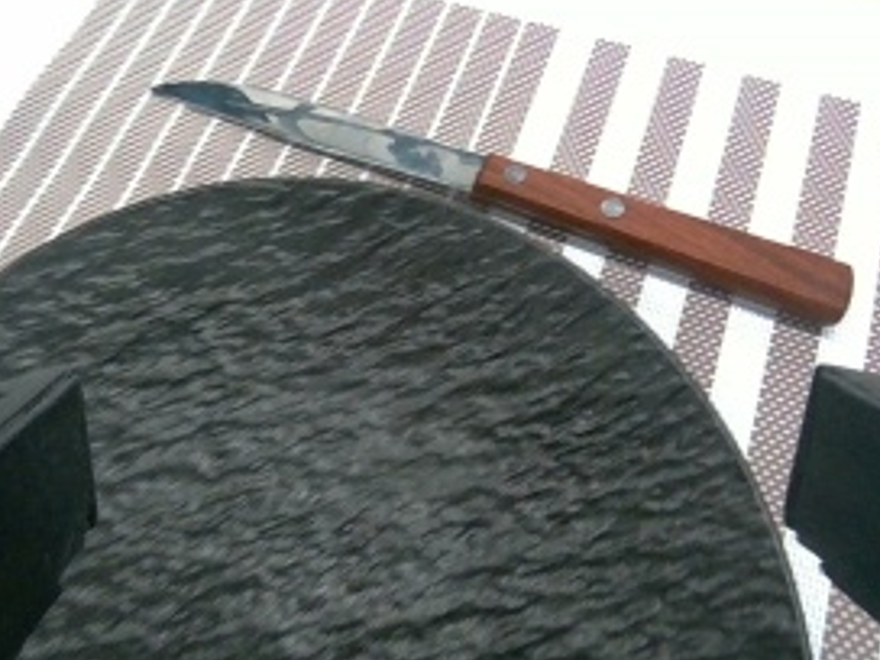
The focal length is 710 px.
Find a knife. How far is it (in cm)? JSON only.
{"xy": [758, 270], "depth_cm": 17.4}
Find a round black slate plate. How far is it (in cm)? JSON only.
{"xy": [431, 532], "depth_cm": 15.2}
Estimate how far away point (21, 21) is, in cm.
23.6
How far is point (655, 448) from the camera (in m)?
0.147
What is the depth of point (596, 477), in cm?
14.8
